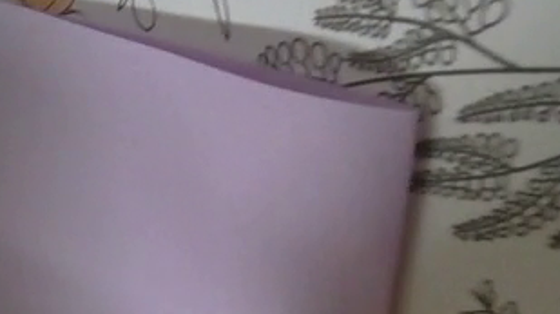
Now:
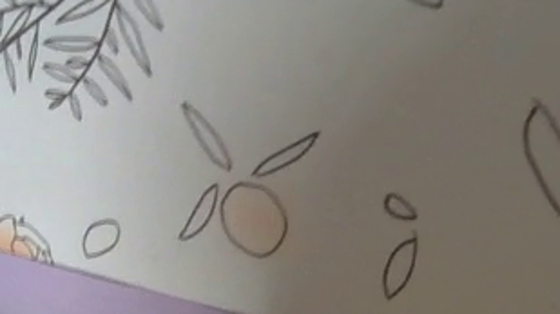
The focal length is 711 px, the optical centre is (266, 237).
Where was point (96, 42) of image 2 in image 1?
out of view
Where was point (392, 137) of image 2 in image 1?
out of view
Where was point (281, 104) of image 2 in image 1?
out of view
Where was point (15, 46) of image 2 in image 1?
out of view
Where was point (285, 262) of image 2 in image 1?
out of view
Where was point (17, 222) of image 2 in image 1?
out of view
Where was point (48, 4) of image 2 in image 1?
out of view
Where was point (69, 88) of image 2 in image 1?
out of view
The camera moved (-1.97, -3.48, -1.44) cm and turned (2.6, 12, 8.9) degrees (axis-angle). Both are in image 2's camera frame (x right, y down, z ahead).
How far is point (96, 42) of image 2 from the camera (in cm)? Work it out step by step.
Same point in image 1: out of view, so can't triangulate
Estimated depth: about 8.9 cm
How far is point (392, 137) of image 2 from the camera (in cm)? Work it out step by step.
Same point in image 1: out of view, so can't triangulate
Estimated depth: about 7.4 cm
